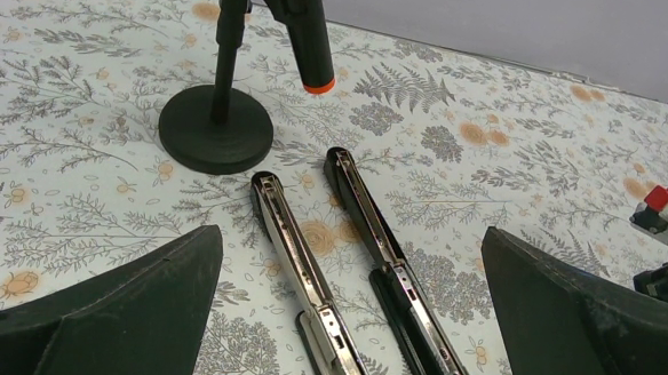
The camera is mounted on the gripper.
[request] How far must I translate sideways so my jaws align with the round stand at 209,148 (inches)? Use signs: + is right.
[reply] -5.6
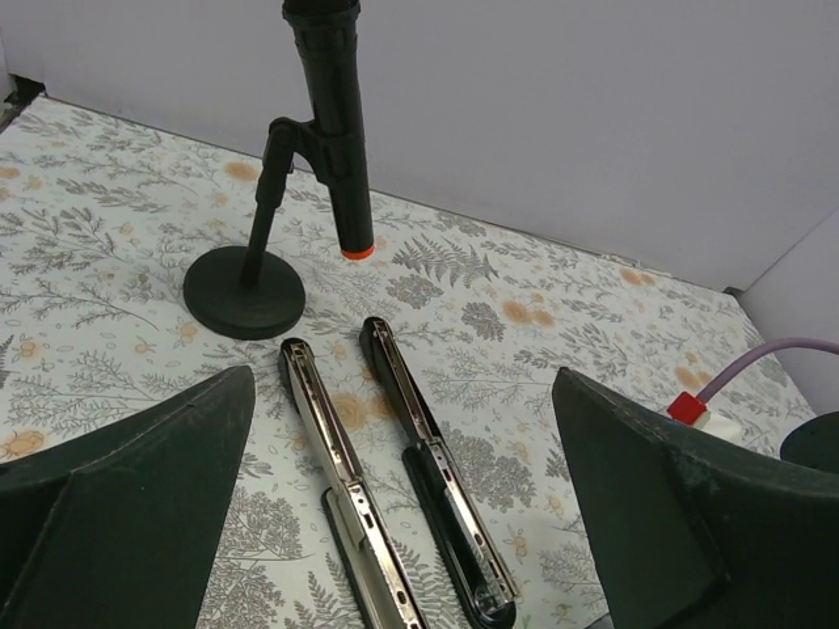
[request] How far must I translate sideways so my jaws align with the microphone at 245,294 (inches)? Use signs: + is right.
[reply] -6.1
